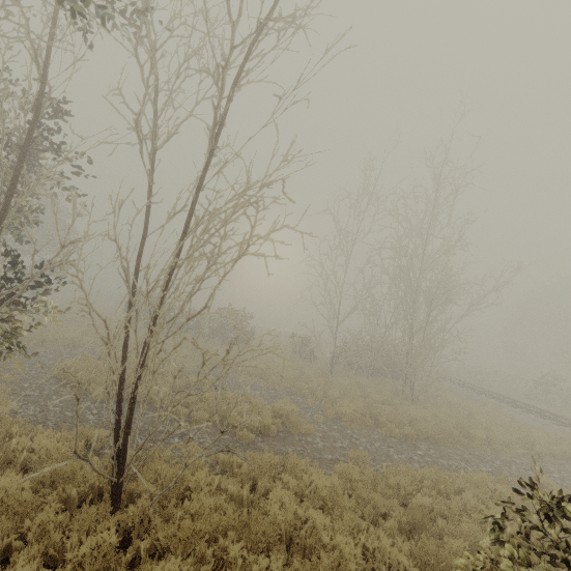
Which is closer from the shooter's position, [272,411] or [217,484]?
[217,484]

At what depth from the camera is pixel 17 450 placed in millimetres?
6707

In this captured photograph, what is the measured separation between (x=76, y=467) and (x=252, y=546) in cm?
342

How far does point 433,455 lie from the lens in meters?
11.8

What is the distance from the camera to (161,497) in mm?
5815

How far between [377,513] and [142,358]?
573cm

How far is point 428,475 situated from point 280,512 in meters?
4.96

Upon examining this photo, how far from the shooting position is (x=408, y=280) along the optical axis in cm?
2183

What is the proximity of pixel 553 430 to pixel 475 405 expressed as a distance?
3.77m

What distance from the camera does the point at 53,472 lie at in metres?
5.70

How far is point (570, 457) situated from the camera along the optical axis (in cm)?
1463

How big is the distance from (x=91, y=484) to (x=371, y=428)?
10.4 m

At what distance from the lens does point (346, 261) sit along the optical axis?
872 inches

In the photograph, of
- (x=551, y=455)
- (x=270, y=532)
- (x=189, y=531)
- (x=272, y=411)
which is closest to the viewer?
(x=189, y=531)

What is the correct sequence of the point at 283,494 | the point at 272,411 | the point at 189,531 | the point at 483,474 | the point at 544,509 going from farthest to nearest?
the point at 272,411 > the point at 483,474 > the point at 283,494 > the point at 189,531 > the point at 544,509

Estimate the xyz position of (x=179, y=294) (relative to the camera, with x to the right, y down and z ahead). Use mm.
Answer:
(-2453, 210, 7601)

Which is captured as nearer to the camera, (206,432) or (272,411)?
(206,432)

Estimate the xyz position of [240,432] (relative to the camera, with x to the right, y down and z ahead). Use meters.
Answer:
(-1.33, 4.32, 9.85)

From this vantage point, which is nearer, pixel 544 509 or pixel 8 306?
pixel 544 509

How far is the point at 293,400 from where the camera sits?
611 inches

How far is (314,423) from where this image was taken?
1279 centimetres

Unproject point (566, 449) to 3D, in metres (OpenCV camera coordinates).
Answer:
(11.84, 6.90, 14.51)
